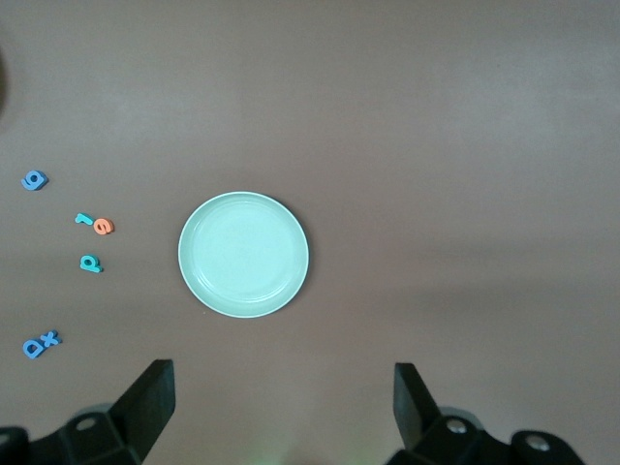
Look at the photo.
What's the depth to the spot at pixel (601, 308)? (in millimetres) Around 603 millimetres.
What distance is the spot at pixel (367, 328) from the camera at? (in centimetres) Around 62 centimetres.
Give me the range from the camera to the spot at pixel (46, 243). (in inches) Around 24 inches.
